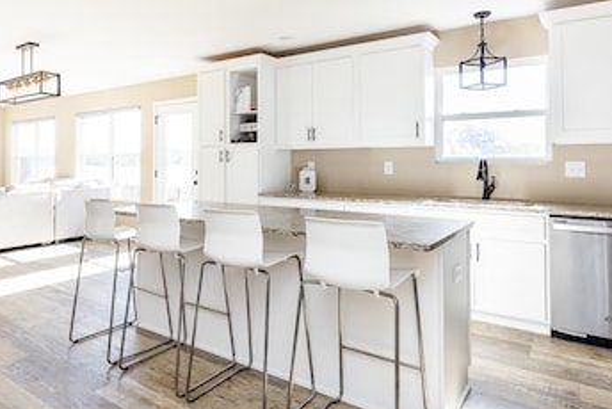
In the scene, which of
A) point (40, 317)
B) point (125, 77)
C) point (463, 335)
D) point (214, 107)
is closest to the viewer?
point (463, 335)

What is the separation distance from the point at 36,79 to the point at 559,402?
192 inches

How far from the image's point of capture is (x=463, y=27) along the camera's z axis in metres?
4.43

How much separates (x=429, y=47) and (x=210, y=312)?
9.93 ft

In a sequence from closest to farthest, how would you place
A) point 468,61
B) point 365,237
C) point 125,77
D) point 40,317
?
1. point 365,237
2. point 40,317
3. point 468,61
4. point 125,77

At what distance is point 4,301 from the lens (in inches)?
154

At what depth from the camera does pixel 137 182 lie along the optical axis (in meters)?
7.10

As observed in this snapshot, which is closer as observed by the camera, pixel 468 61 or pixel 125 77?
pixel 468 61

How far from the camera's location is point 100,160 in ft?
24.8

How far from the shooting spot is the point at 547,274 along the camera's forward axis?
3766 millimetres

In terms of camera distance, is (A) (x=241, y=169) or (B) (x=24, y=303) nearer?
(B) (x=24, y=303)

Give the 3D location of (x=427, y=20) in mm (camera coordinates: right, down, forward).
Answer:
(1027, -1624, 4194)

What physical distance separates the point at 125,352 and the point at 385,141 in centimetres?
285

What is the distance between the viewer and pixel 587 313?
369 centimetres

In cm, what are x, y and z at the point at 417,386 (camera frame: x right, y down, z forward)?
(49, 84, 249)

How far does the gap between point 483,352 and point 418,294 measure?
1.32 metres

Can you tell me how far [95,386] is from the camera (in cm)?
261

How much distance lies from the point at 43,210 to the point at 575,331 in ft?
19.7

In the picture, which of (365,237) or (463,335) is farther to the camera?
(463,335)

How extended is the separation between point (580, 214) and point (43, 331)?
152 inches

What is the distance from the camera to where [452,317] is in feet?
8.45

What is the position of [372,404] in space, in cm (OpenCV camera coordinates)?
(30, 99, 262)

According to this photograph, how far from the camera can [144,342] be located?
10.7 ft
